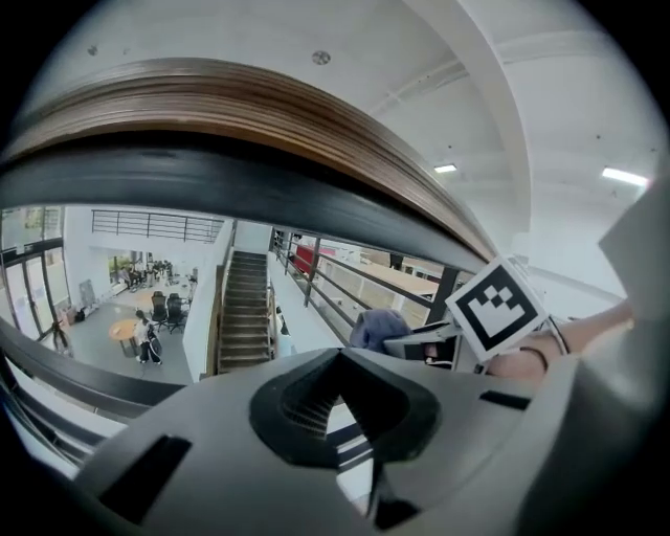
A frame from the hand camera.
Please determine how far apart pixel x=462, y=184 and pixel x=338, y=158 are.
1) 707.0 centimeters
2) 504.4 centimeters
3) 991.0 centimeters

2

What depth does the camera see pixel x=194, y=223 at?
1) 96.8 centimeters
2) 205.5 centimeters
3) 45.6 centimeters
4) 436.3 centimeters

4

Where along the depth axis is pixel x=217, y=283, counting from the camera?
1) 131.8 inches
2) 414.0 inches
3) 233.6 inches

1

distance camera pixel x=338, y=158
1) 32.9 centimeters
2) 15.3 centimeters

2

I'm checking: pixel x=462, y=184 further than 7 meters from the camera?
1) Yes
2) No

2

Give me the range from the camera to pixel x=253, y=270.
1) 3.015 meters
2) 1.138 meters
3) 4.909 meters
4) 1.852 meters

3

